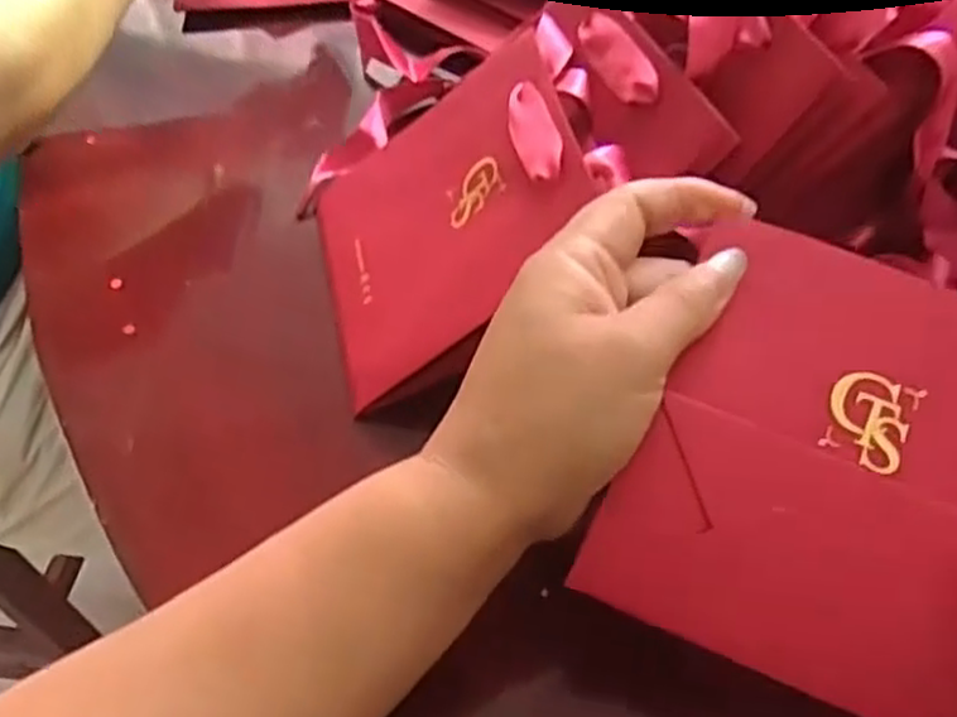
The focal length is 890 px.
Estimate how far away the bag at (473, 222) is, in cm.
40.0
